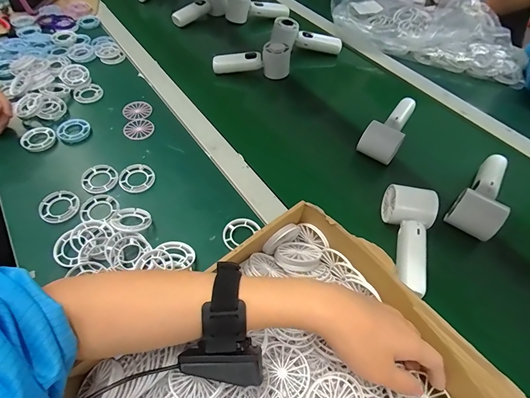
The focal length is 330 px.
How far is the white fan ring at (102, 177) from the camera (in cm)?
49.7
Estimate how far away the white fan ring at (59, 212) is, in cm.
46.0
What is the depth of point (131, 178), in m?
0.49
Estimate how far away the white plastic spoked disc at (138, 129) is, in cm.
57.1
